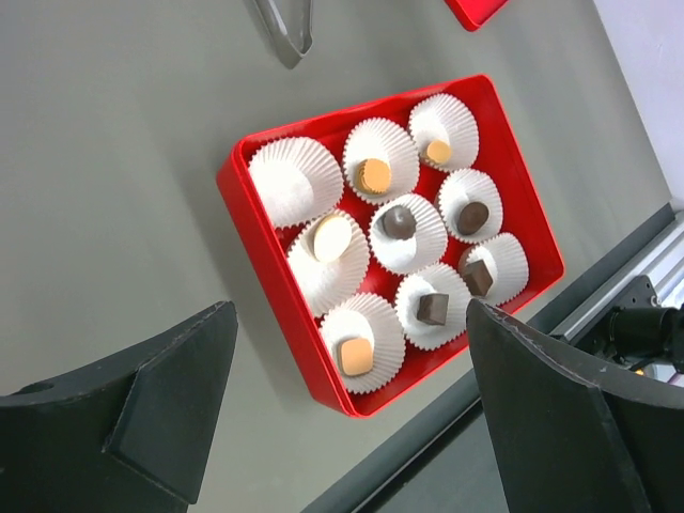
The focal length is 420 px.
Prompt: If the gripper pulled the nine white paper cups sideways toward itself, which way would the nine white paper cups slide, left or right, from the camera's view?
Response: right

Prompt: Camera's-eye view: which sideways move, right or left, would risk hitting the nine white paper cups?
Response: left

